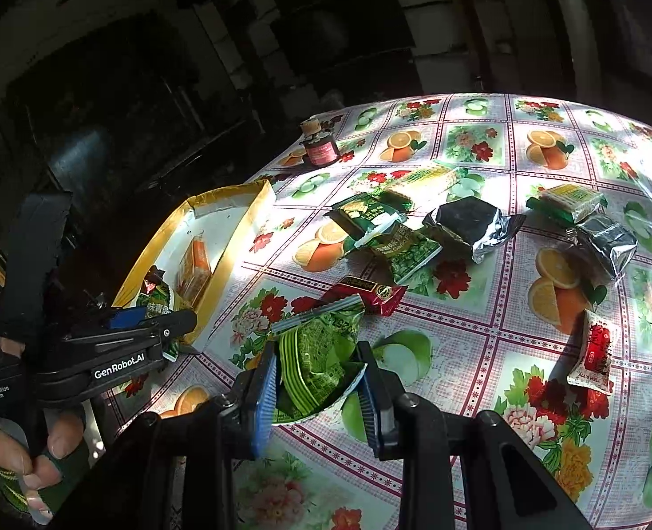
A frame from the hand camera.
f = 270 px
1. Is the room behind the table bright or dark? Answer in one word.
Dark
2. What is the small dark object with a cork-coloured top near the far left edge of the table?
It is a small bottle with a label on it.
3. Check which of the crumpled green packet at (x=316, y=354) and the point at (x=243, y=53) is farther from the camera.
The point at (x=243, y=53).
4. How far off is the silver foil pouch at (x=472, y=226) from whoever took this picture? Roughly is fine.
213 millimetres.
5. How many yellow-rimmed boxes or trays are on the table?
Just one
